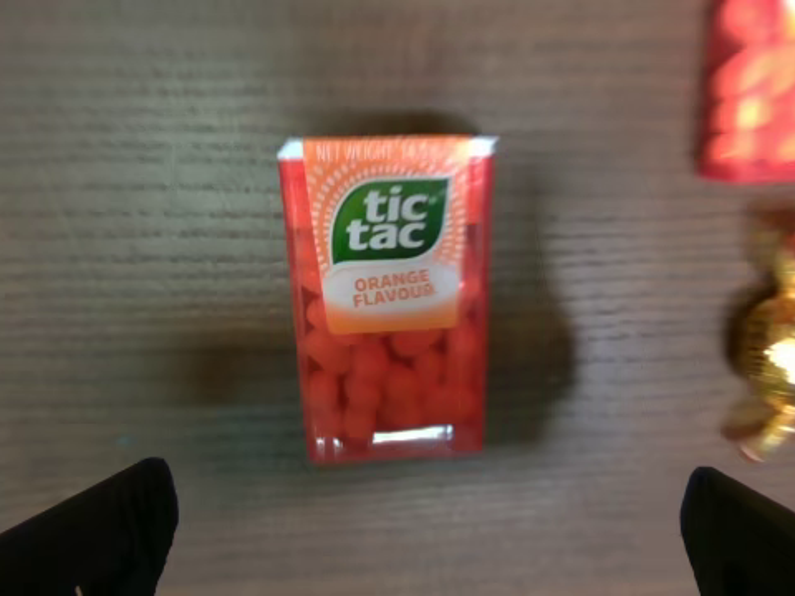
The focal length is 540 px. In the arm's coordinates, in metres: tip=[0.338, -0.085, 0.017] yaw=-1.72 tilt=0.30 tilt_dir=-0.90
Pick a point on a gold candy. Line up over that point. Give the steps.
Gold candy: at (789, 358)
Spot straight below the gripper: (409, 459)
Gap right in the image ≈ 0.083 m
Gap up in the image ≈ 0.018 m
Image right, in the arm's axes = (cos(yaw), sin(yaw)) = (cos(-1.72), sin(-1.72)) = (-0.149, -0.989)
Image up, in the arm's axes = (-sin(yaw), cos(yaw)) = (0.989, -0.149)
Move = gap right * image right + gap up * image up = 0.083 * (-0.149, -0.989) + 0.018 * (0.989, -0.149) = (0.005, -0.085) m
Target = tip + move = (0.338, -0.085) + (0.005, -0.085) = (0.343, -0.170) m
Distance to move = sqrt(0.005^2 + (-0.085)^2) = 0.085 m
Lined up already (within 0.02 m)? 0.085 >= 0.02, so no
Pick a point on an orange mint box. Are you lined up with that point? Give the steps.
Orange mint box: at (388, 323)
Spot straight below the gripper: (409, 459)
Gap right in the image ≈ -0.003 m
Gap up in the image ≈ 0.029 m
Image right, in the arm's axes = (cos(yaw), sin(yaw)) = (cos(-1.72), sin(-1.72)) = (-0.149, -0.989)
Image up, in the arm's axes = (-sin(yaw), cos(yaw)) = (0.989, -0.149)
Move = gap right * image right + gap up * image up = -0.003 * (-0.149, -0.989) + 0.029 * (0.989, -0.149) = (0.029, -0.001) m
Target = tip + move = (0.338, -0.085) + (0.029, -0.001) = (0.367, -0.086) m
Distance to move = sqrt(0.029^2 + (-0.001)^2) = 0.029 m
Lined up (within 0.02 m)? 0.029 >= 0.02, so no
